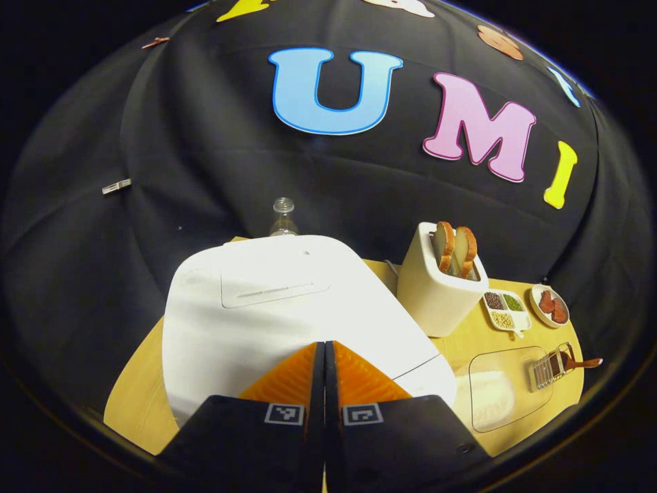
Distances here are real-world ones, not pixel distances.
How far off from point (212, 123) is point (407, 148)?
50.9cm

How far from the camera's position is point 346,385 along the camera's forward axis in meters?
0.09

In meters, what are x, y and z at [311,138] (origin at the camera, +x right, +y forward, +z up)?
(-0.040, 0.475, 0.299)

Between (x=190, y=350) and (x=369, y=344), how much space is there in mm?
151

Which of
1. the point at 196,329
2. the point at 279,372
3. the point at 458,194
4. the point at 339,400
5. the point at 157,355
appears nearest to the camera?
the point at 339,400

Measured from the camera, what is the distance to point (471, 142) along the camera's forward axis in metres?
0.42

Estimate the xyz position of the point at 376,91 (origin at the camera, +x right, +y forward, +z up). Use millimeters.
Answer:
(120, 391, 424)

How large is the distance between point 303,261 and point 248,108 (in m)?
0.49

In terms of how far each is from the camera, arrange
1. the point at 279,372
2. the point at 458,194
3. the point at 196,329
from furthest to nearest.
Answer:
the point at 458,194, the point at 196,329, the point at 279,372

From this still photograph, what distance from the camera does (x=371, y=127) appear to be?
1.469ft

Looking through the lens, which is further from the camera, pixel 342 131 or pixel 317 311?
pixel 342 131

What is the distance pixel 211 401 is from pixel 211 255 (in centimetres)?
21.4

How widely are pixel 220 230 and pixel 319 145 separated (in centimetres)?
40.1

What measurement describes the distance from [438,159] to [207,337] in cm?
59.9

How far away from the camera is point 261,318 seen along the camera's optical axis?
0.587 ft

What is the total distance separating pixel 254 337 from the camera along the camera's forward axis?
0.525 feet

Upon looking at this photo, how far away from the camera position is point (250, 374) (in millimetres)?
129

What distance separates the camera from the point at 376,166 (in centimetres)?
49.8

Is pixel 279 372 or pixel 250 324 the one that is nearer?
pixel 279 372

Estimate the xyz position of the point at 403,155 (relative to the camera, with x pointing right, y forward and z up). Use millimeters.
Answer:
(185, 474, 255)

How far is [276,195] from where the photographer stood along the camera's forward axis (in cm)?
55.1

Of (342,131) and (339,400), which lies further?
(342,131)

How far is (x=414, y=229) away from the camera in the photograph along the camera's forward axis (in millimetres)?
570
